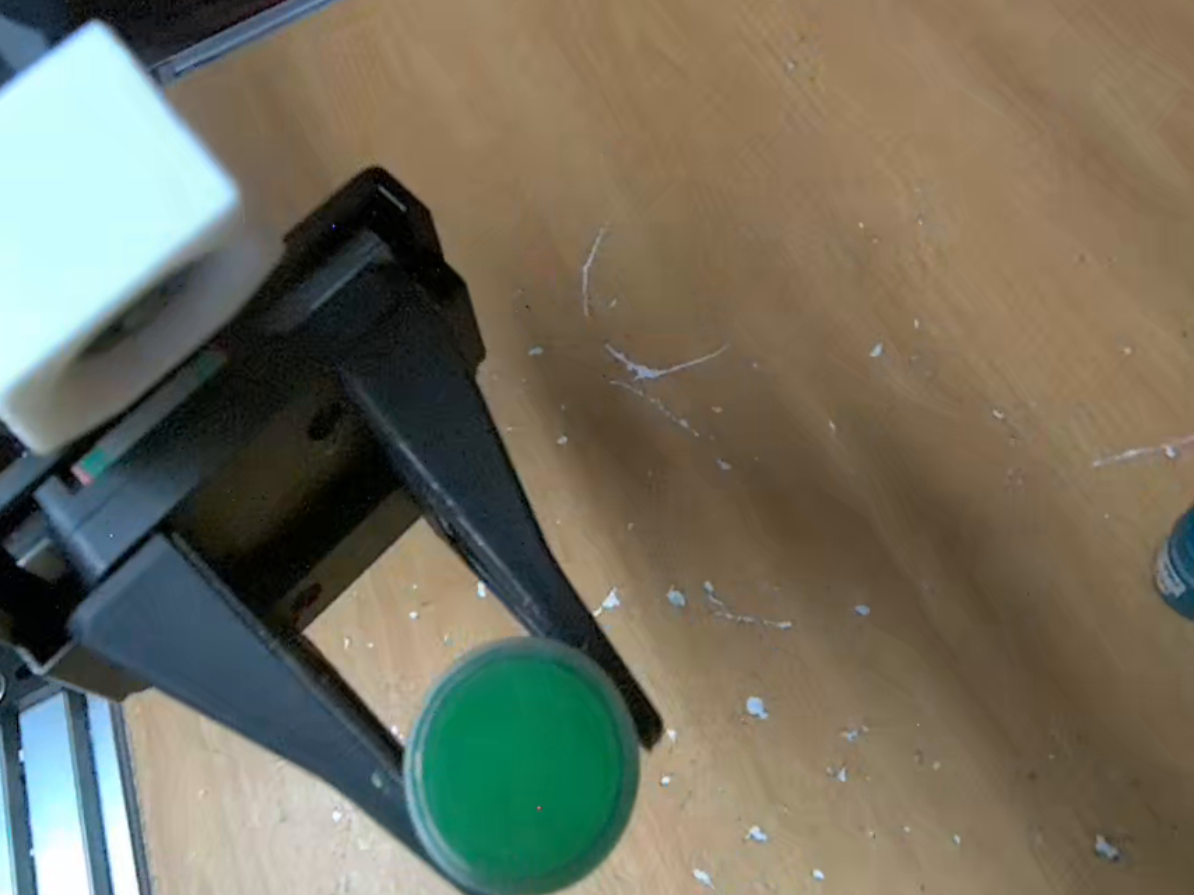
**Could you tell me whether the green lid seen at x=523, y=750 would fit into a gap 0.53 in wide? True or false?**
false

